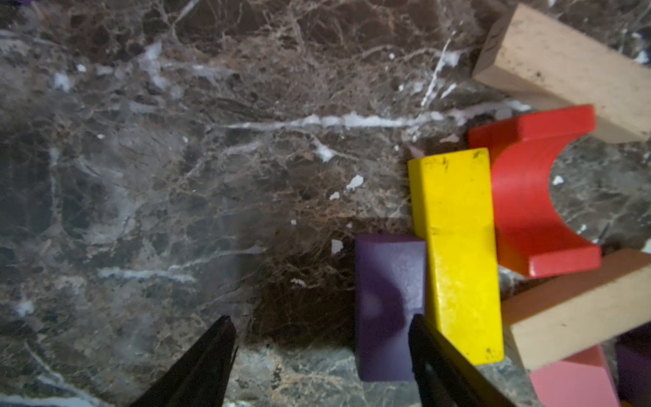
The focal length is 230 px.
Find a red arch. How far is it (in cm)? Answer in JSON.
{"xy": [541, 249], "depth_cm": 8.7}
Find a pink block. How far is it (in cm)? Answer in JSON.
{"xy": [573, 382], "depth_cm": 11.6}
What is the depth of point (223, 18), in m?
0.103
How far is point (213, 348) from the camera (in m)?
0.078
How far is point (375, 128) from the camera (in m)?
0.108
